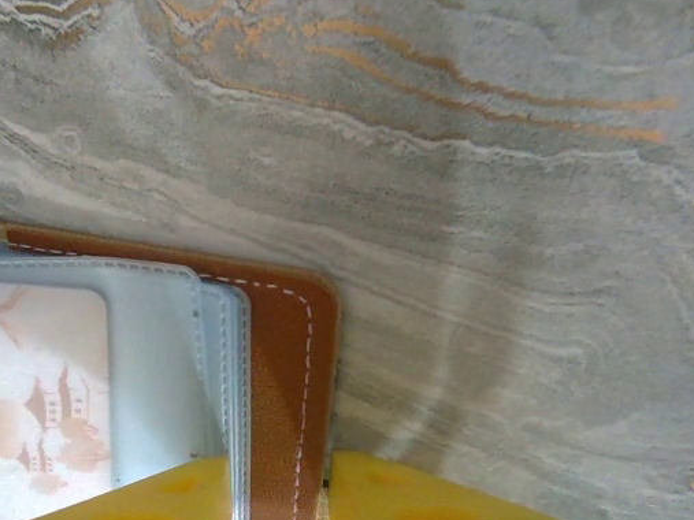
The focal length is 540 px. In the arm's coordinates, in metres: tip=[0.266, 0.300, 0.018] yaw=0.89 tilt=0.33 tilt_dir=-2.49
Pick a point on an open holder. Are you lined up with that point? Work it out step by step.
Open holder: at (281, 357)
Going straight down, the gripper lands at: (281, 479)
Error right in the picture ≈ 0.000 m
Error up in the picture ≈ 0.025 m
Picture right, in the arm's axes = (cos(yaw), sin(yaw)) = (cos(0.89), sin(0.89)) = (0.629, 0.777)
Picture up, in the arm's axes = (-sin(yaw), cos(yaw)) = (-0.777, 0.629)
Move = error right · picture right + error up · picture up = 0.000 · (0.629, 0.777) + 0.025 · (-0.777, 0.629) = (-0.019, 0.016) m
Goal = tip + move = (0.266, 0.300) + (-0.019, 0.016) = (0.247, 0.316) m
Length of the move = √((-0.019)² + 0.016²) = 0.025 m
Lined up (within 0.02 m)? 0.025 ≥ 0.02, so no
